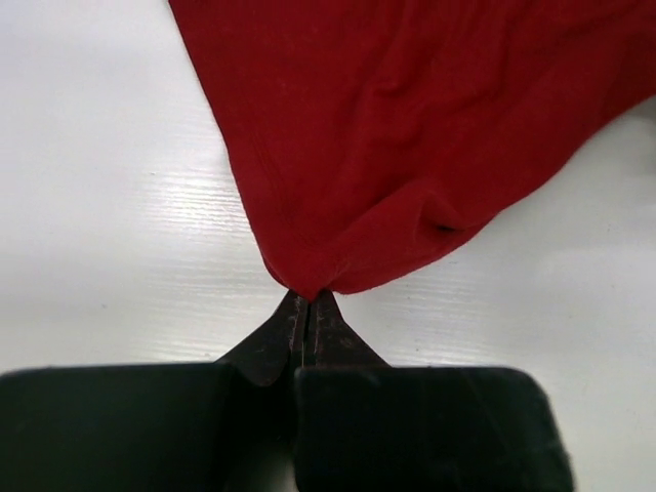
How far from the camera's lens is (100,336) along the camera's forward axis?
25.5 cm

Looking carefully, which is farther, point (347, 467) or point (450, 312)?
point (450, 312)

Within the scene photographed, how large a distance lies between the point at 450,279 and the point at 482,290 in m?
0.023

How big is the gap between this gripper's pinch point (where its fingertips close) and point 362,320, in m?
0.120

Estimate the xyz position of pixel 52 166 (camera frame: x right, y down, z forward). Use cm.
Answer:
(-17.9, -5.5, 25.5)

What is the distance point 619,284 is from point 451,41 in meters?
0.201

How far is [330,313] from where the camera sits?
0.114m

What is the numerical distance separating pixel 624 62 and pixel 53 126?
379mm

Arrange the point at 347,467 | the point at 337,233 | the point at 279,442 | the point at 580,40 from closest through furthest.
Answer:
the point at 347,467 < the point at 279,442 < the point at 337,233 < the point at 580,40

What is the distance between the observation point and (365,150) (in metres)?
0.252

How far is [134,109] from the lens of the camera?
0.847 ft

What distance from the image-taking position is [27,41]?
25.5 centimetres

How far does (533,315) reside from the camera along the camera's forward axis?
270 mm

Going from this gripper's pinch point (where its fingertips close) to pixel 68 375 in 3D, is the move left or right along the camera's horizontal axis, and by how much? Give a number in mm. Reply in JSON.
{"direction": "left", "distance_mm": 17}

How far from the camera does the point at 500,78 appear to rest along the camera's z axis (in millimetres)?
263

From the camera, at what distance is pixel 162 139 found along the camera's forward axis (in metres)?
0.259

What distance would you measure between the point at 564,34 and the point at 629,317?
0.649ft

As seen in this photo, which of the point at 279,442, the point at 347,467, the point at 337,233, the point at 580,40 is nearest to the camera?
the point at 347,467

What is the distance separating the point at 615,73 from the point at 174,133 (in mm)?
294

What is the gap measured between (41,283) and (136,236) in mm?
67

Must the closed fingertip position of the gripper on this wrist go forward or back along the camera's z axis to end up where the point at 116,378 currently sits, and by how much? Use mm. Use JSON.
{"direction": "back", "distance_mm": 115}

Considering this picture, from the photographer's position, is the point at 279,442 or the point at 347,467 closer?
the point at 347,467

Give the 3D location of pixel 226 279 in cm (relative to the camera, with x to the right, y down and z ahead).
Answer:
(-6.8, 1.8, 25.9)

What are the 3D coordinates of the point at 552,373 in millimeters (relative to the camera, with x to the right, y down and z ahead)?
(151, 83, 270)

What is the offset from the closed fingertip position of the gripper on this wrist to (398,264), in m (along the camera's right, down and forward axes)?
(0.047, -0.008, 0.094)

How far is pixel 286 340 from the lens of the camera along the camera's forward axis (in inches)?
3.69
